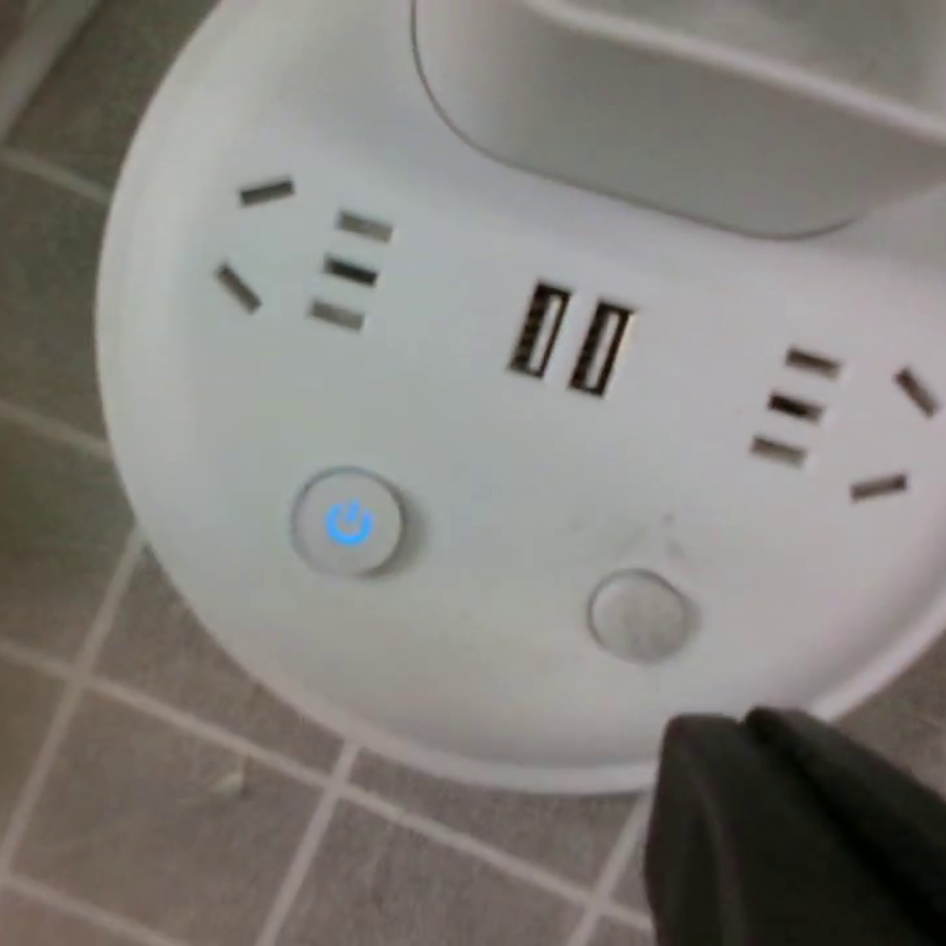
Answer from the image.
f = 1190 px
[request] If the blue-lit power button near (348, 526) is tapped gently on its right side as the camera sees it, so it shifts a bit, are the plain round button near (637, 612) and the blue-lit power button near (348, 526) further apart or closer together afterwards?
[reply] further apart
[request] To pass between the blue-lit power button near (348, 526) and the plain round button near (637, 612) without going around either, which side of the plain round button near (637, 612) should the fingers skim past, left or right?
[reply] left
